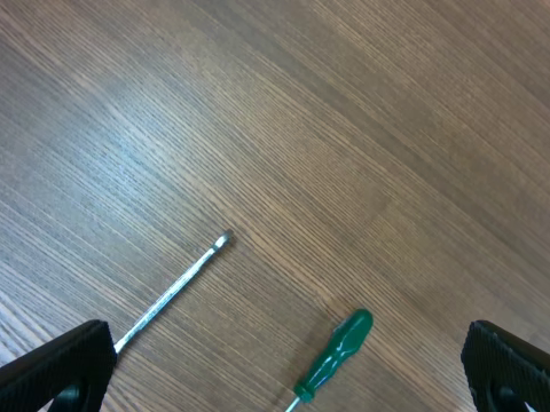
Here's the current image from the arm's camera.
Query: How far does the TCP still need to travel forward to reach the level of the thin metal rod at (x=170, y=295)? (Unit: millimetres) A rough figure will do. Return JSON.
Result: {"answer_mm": 124}
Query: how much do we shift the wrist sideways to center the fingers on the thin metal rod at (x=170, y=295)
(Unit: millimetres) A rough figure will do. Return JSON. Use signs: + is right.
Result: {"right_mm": -80}
